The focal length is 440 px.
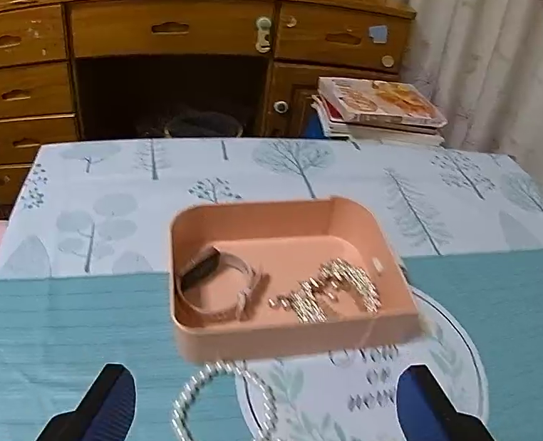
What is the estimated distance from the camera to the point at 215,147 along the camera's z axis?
515 millimetres

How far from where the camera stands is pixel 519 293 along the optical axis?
0.395 metres

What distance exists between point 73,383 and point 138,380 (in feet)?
0.165

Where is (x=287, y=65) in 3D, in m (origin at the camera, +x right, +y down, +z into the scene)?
(0.041, -0.388, 1.046)

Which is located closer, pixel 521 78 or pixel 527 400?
pixel 527 400

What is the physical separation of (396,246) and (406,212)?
0.195 feet

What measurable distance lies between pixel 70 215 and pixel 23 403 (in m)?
0.202

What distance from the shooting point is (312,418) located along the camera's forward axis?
0.285 metres

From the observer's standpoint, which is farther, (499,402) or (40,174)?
(40,174)

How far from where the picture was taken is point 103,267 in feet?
1.196

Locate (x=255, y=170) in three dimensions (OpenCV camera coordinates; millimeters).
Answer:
(-18, -56, 489)

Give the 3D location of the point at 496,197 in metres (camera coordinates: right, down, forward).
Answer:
(0.291, -0.034, 0.515)

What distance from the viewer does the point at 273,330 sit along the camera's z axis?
29.0 cm

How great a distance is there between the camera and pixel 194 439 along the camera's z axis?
0.263 meters

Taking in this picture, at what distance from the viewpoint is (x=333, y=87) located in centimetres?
91.4

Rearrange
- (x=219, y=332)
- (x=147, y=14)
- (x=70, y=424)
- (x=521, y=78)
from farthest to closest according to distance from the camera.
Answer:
(x=147, y=14) > (x=521, y=78) > (x=219, y=332) > (x=70, y=424)

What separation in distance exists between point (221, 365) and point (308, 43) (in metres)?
0.898

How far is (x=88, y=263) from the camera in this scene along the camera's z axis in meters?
0.365

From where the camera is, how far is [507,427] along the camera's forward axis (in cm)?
28.6

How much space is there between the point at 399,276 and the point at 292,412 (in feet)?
0.436

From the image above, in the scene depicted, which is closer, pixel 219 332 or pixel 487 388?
pixel 219 332

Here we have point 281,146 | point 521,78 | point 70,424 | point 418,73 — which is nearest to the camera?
point 70,424

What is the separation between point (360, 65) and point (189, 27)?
0.436 meters
